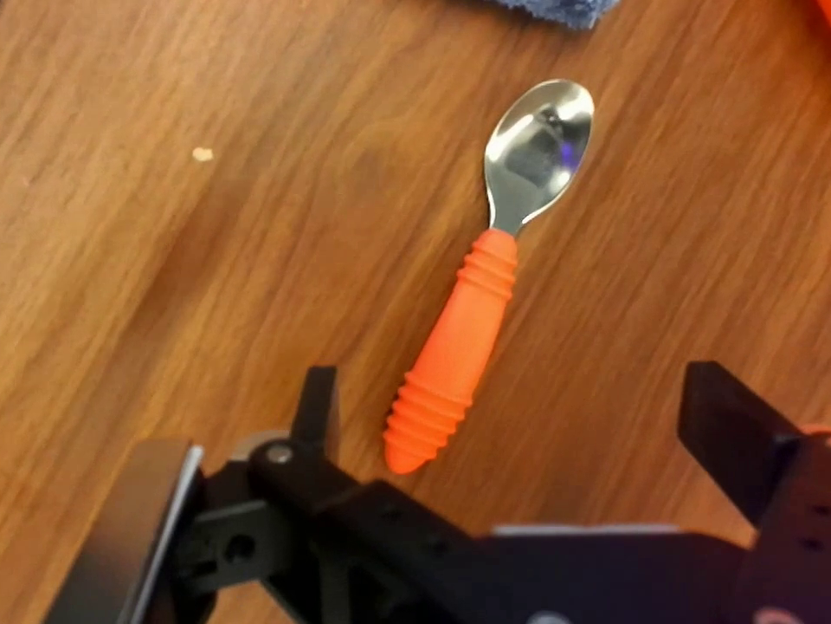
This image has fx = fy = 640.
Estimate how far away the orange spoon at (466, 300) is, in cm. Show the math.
Physical size ≈ 13.6 cm
Opposite edges: (390, 467), (567, 80)
Apparent size = sqrt((567 - 390)^2 + (467 - 80)^2) = 426 px
Depth = focal length * physical size / apparent size = 640 * 13.6 / 426 = 20.4 cm
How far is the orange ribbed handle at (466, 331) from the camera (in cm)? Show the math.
Physical size ≈ 8.5 cm
Opposite edges: (396, 472), (513, 238)
Apparent size = sqrt((513 - 396)^2 + (472 - 238)^2) = 262 px
Depth = focal length * physical size / apparent size = 640 * 8.5 / 262 = 20.8 cm
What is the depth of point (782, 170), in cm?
22.9
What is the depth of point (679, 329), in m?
0.230
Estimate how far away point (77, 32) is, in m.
0.171
